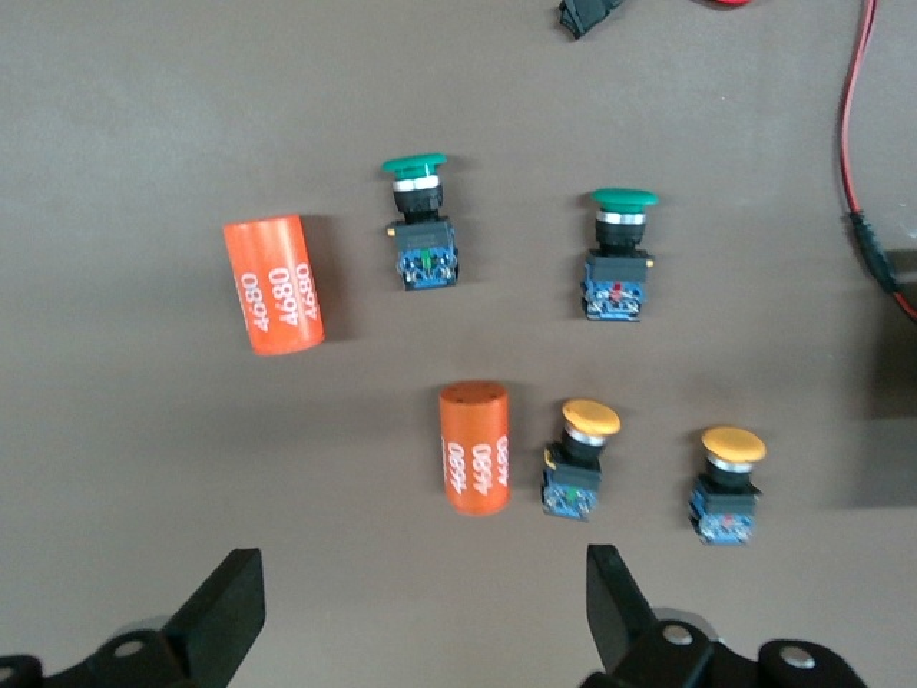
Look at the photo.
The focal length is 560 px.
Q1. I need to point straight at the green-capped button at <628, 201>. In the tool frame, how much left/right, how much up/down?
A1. The alignment correction needed for the green-capped button at <628, 201> in gripper coordinates is 0.105 meters right and 0.134 meters up.

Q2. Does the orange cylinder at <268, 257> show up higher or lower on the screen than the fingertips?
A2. The orange cylinder at <268, 257> is higher in the photo.

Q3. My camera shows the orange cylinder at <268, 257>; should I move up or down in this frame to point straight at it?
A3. The gripper, to aim squarely at the orange cylinder at <268, 257>, must move in the image up.

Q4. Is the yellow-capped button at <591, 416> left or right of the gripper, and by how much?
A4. Compared with the fingertips, the yellow-capped button at <591, 416> sits off to the side by 0.094 meters right.

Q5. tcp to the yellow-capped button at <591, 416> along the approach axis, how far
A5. Counting only the direction the gripper points, the yellow-capped button at <591, 416> is ahead of the jaw tips by 0.203 meters.

